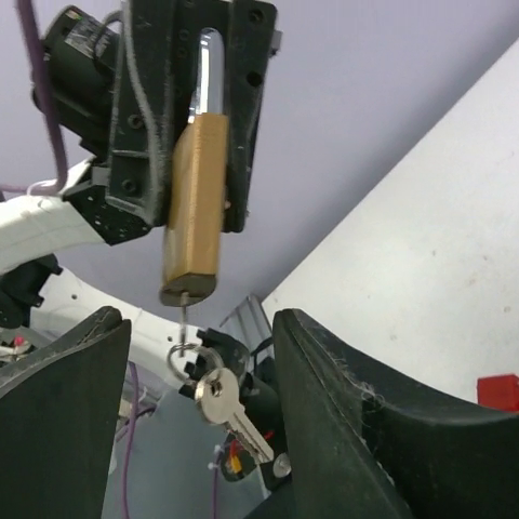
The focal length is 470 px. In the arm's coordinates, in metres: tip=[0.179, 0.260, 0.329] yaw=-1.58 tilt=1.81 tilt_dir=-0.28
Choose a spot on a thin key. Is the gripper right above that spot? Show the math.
Thin key: at (216, 386)
Where the gripper would land: (199, 316)
Error right in the image ≈ -0.211 m, after correcting for the viewing angle (in raw pixels, the point is right of the landing spot)
Error up in the image ≈ 0.267 m, after correcting for the viewing angle (in raw pixels, the point is below the landing spot)
Image right, in the arm's axes = (cos(yaw), sin(yaw)) = (cos(-1.58), sin(-1.58)) = (-0.009, -1.000)
Image up, in the arm's axes = (-sin(yaw), cos(yaw)) = (1.000, -0.009)
Move = error right * image right + error up * image up = -0.211 * (-0.009, -1.000) + 0.267 * (1.000, -0.009) = (0.269, 0.209) m
Goal = tip + move = (0.179, 0.260) + (0.269, 0.209) = (0.448, 0.469) m
Length of the move = sqrt(0.269^2 + 0.209^2) = 0.341 m
Lined up (within 0.02 m)? 0.341 >= 0.02, so no
